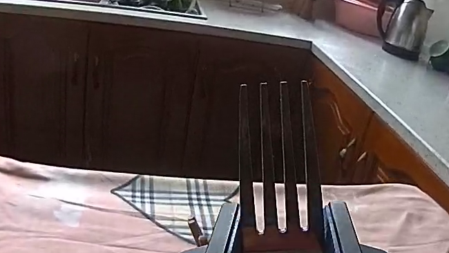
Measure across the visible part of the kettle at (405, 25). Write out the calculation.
Physical span ≈ 19.5 cm
Edges: (376, 16), (425, 32)
Span in the image = √((425 − 376)² + (32 − 16)²) = 52 px
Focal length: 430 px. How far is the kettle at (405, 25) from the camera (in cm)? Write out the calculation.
Distance = focal length × physical span ÷ span in the image = 430 × 19.5 ÷ 52 = 161.2 cm
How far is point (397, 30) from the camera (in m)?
1.524
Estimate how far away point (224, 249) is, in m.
0.097
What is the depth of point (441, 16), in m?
1.593
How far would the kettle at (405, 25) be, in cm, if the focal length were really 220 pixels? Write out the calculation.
Distance = focal length × physical span ÷ span in the image = 220 × 19.5 ÷ 52 = 82.5 cm
